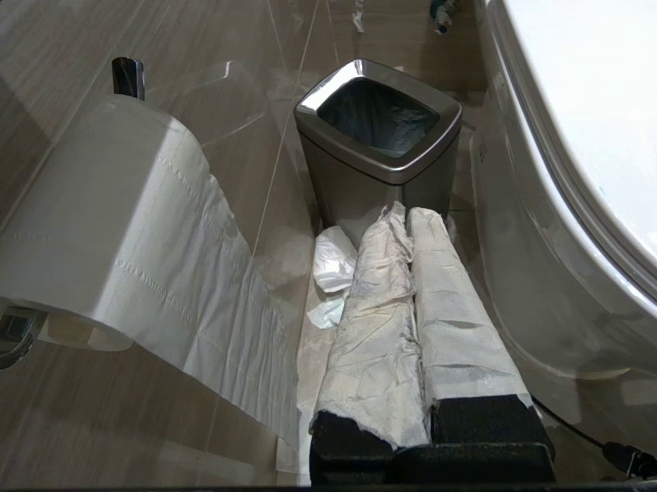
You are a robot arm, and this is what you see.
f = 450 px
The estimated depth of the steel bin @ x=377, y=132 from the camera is 761 mm.
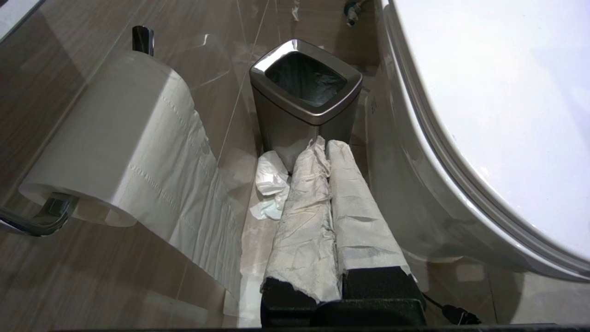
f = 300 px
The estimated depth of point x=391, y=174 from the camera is 689 mm.
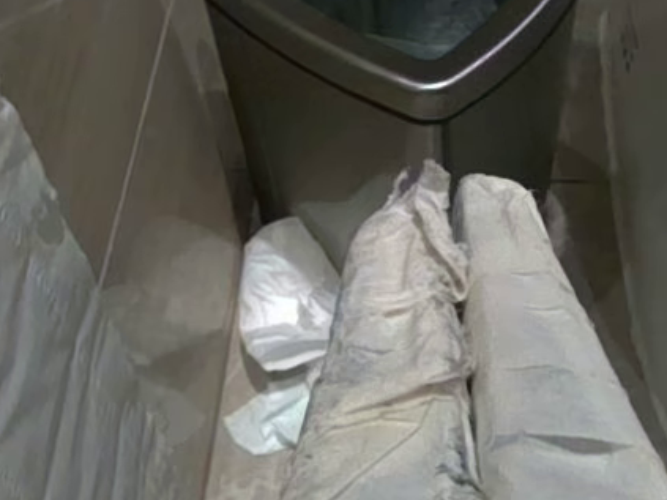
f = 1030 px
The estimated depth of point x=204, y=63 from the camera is 757 mm.
